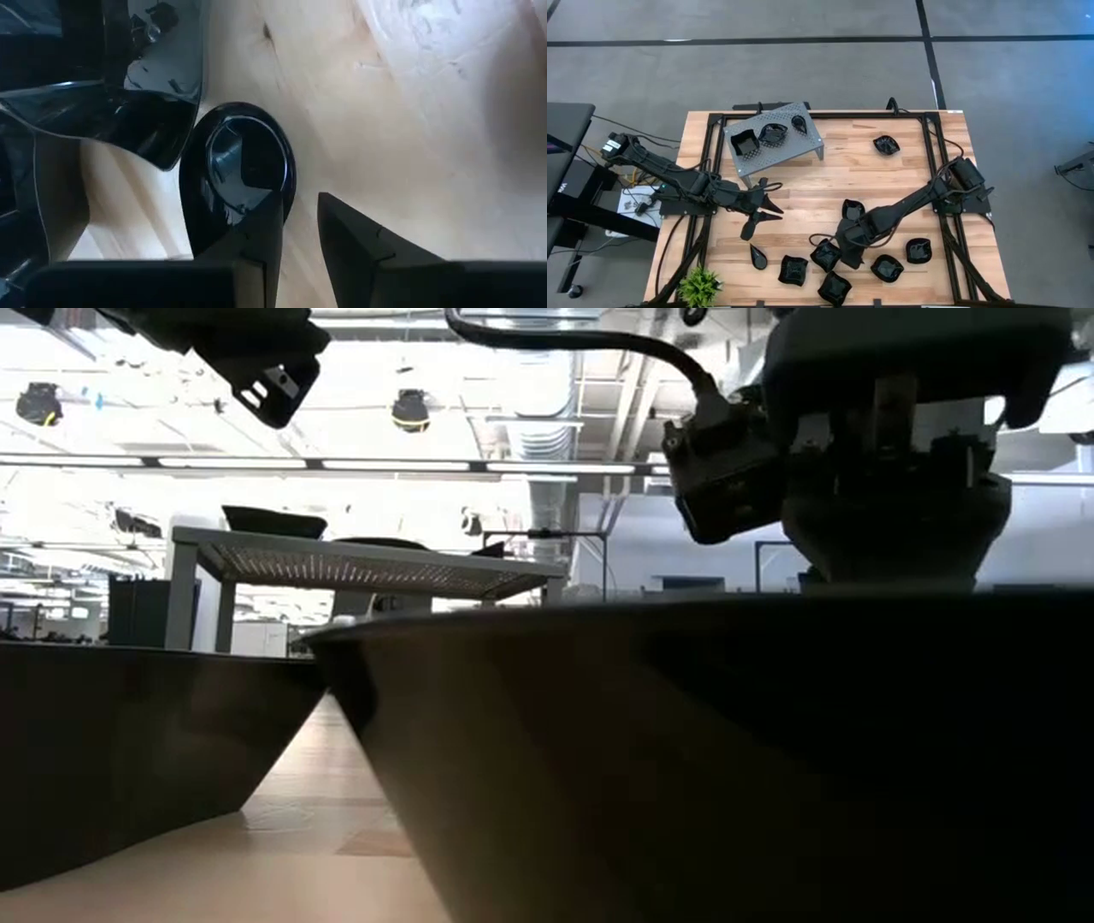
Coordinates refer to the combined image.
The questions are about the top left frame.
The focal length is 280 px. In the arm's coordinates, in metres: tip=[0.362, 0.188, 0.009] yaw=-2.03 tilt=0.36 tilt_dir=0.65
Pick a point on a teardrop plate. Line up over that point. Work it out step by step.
Teardrop plate: at (227, 185)
Where the gripper would land: (307, 195)
Gap right in the image ≈ -0.030 m
Gap up in the image ≈ 0.005 m
Image right, in the arm's axes = (cos(yaw), sin(yaw)) = (cos(-2.03), sin(-2.03)) = (-0.443, -0.896)
Image up, in the arm's axes = (-sin(yaw), cos(yaw)) = (0.896, -0.443)
Move = gap right × image right + gap up × image up = -0.030 × (-0.443, -0.896) + 0.005 × (0.896, -0.443) = (0.018, 0.025) m
Target = tip + move = (0.362, 0.188) + (0.018, 0.025) = (0.380, 0.213) m
Distance to move = √(0.018² + 0.025²) = 0.031 m
Lined up before moving (within 0.02 m)? 0.031 ≥ 0.02, so no
